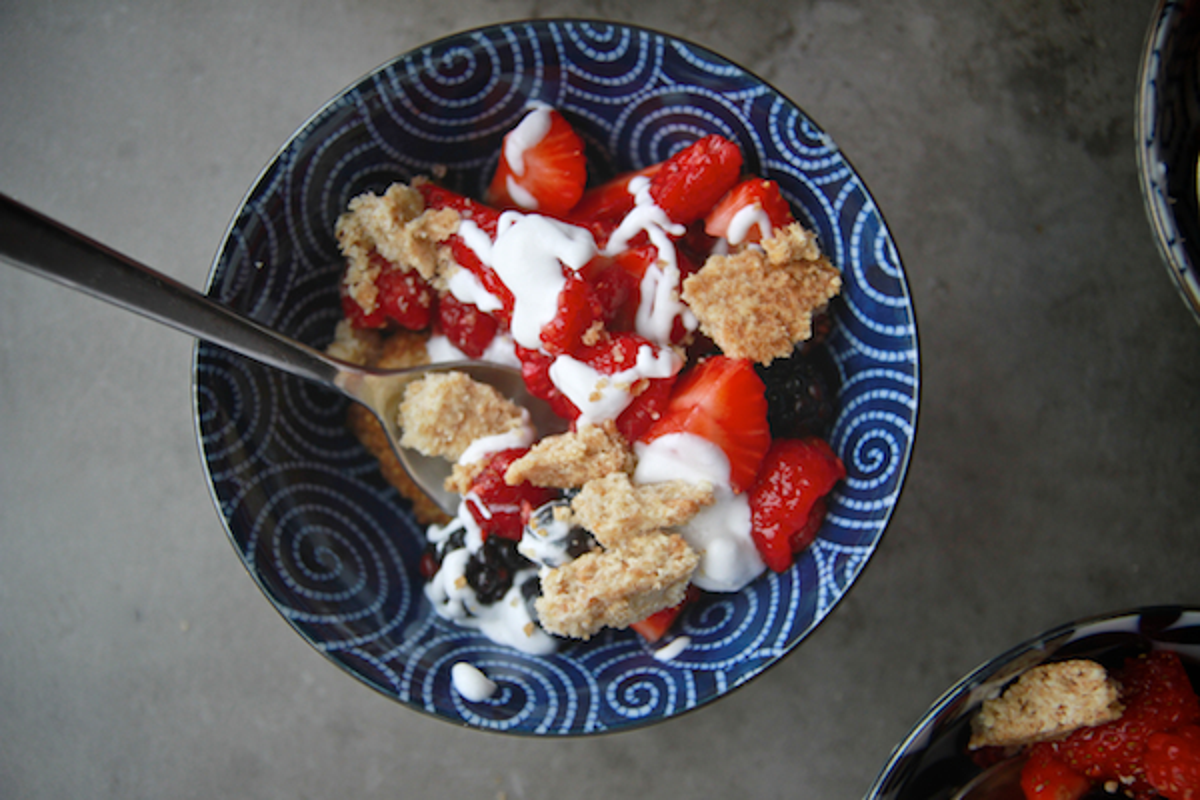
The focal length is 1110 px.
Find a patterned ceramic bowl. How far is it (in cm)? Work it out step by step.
Position in the image: (339, 483)
Edges: (345, 669), (717, 57)
Size in the image = √((717 − 345)² + (669 − 57)²) = 716 px
Physical size ≈ 15.5 cm
Distance from the camera = focal length × physical size / size in the image = 1110 × 15.5 / 716 = 24.0 cm
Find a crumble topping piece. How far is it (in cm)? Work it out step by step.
Position in the image: (1049, 705)
Edges: (973, 731), (1117, 683)
Size in the image = √((1117 − 973)² + (731 − 683)²) = 152 px
Physical size ≈ 3.3 cm
Distance from the camera = focal length × physical size / size in the image = 1110 × 3.3 / 152 = 24.1 cm
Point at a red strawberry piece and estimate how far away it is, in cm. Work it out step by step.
Position in the image: (721, 415)
Edges: (689, 371), (757, 473)
Size in the image = √((757 − 689)² + (473 − 371)²) = 123 px
Physical size ≈ 2.5 cm
Distance from the camera = focal length × physical size / size in the image = 1110 × 2.5 / 123 = 22.6 cm
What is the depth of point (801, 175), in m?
0.238
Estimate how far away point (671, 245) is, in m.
0.240
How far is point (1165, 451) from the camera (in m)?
0.287
